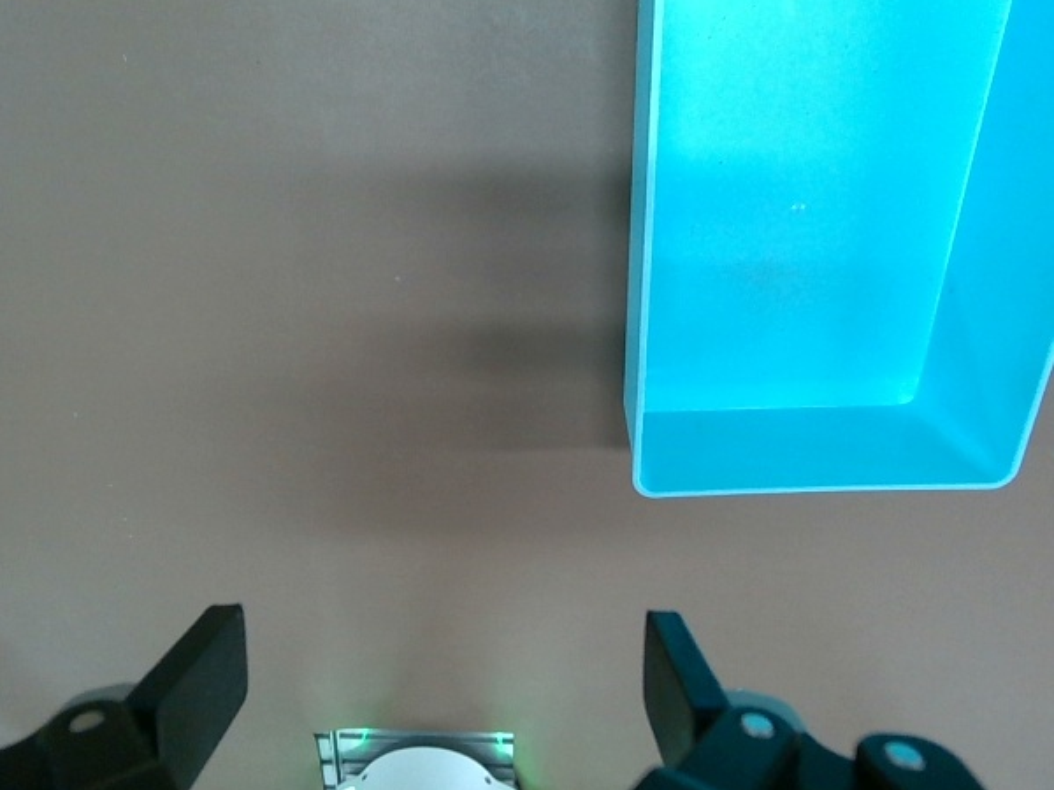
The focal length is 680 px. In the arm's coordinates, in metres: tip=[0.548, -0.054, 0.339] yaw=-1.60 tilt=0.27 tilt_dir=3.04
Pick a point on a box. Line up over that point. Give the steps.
Box: pixel (808, 220)
Where the gripper would land: (485, 281)
Gap right in the picture ≈ 0.218 m
Gap up in the picture ≈ 0.042 m
Picture right, in the arm's axes = (cos(yaw), sin(yaw)) = (cos(-1.60), sin(-1.60)) = (-0.029, -1.000)
Picture up, in the arm's axes = (-sin(yaw), cos(yaw)) = (1.000, -0.029)
Move = gap right × picture right + gap up × picture up = 0.218 × (-0.029, -1.000) + 0.042 × (1.000, -0.029) = (0.036, -0.219) m
New position = tip + move = (0.548, -0.054) + (0.036, -0.219) = (0.584, -0.273) m
Length of the move = √(0.036² + (-0.219)²) = 0.222 m
Lined up before the move (within 0.02 m)? 0.222 ≥ 0.02, so no
